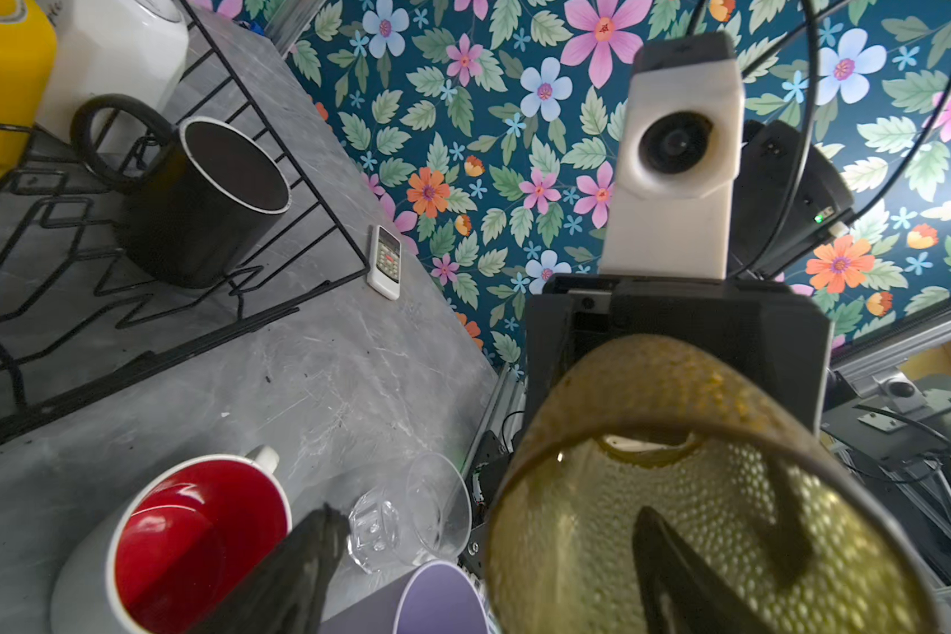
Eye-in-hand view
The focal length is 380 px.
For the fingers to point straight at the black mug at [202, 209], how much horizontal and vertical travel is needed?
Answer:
7.4 in left, then 1.4 in up
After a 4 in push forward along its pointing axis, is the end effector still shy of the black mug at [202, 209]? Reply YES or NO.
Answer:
YES
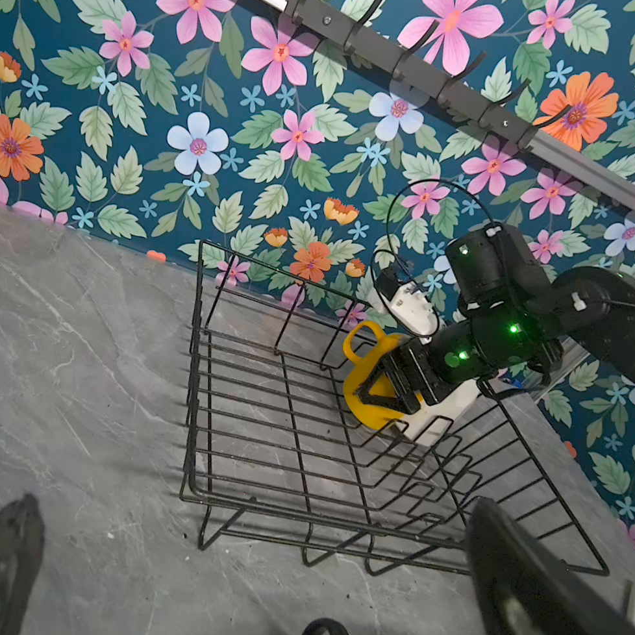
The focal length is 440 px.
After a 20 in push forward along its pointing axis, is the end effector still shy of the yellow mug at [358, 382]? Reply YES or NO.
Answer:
NO
